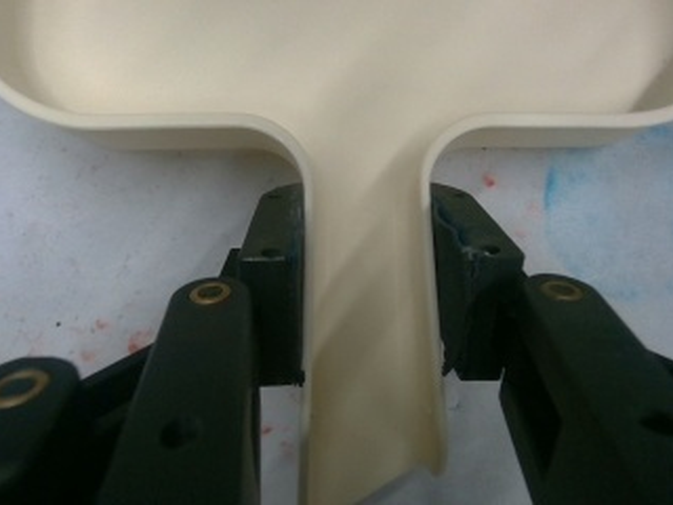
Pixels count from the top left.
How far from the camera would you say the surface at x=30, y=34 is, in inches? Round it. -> 4 inches
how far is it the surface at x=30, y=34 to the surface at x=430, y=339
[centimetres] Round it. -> 11 centimetres
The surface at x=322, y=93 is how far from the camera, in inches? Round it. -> 4 inches
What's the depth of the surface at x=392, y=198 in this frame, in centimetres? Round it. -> 10 centimetres
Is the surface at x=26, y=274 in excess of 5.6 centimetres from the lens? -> yep
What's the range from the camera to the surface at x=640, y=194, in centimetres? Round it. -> 11 centimetres
